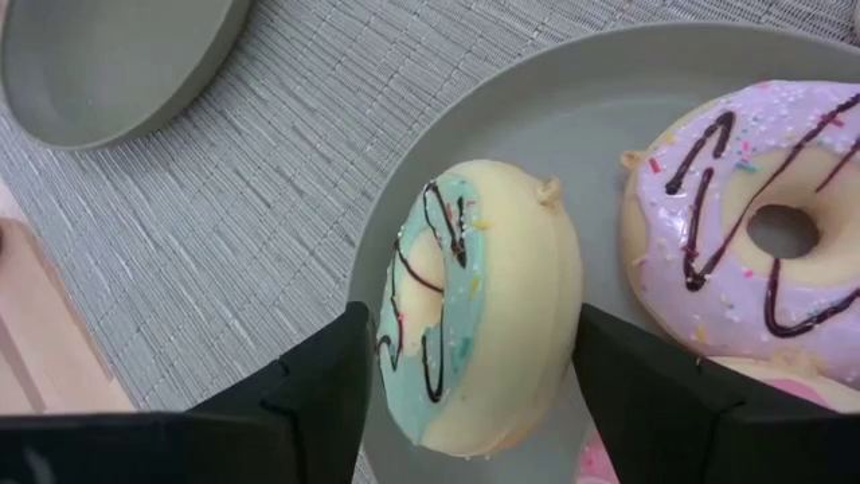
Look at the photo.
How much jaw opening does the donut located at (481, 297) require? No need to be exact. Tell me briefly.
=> The width of the donut located at (481, 297) is 5 centimeters.
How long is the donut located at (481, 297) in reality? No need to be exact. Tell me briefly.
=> The estimated length of the donut located at (481, 297) is 7 centimeters.
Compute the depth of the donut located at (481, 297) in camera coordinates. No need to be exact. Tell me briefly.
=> From the viewpoint of this photo, the donut located at (481, 297) is 9 centimeters away.
